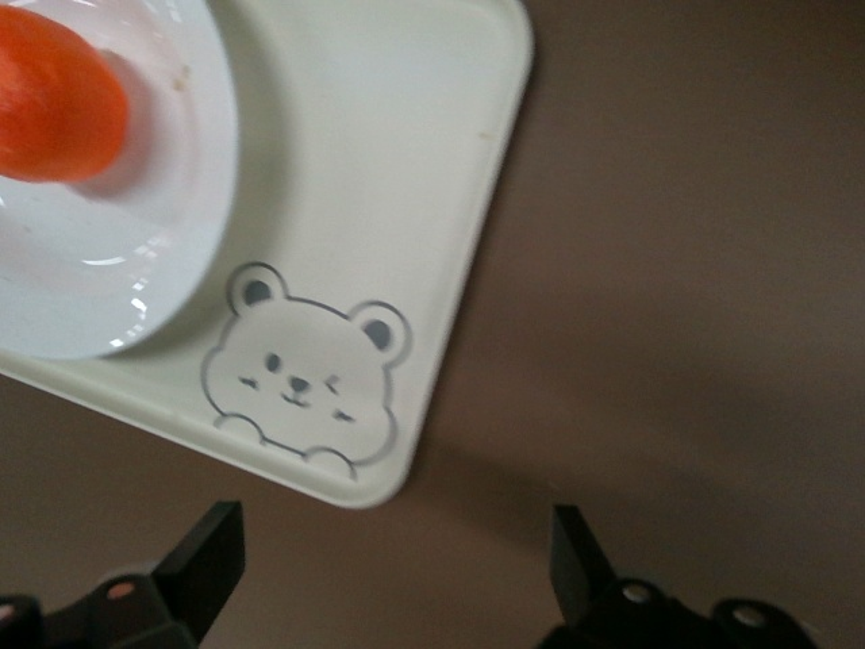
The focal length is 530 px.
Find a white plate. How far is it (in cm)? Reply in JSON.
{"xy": [106, 253], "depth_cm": 28.8}
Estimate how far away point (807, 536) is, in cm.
24.5
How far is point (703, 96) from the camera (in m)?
0.224
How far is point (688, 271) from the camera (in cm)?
23.7
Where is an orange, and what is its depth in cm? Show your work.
Pixel: (64, 107)
Endpoints: (64, 26), (64, 181)
Apparent size = 181 - 26 = 155 px
True size ≈ 7.0 cm
Distance = focal length × true size / apparent size = 530 × 7.0 / 155 = 23.9 cm
